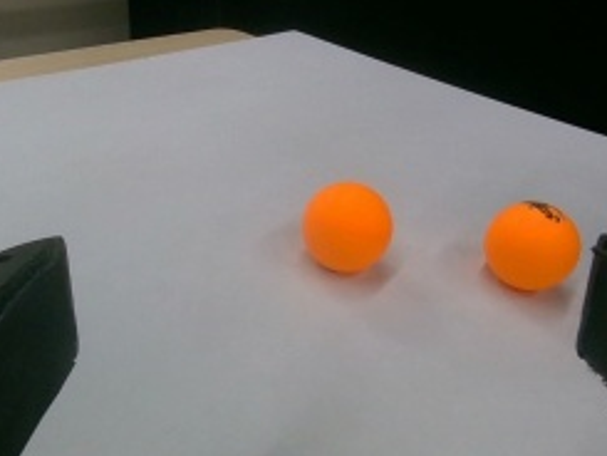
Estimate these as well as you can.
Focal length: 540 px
Question: Would you say the orange ball at (348, 226) is wider than 2cm?
Answer: Yes.

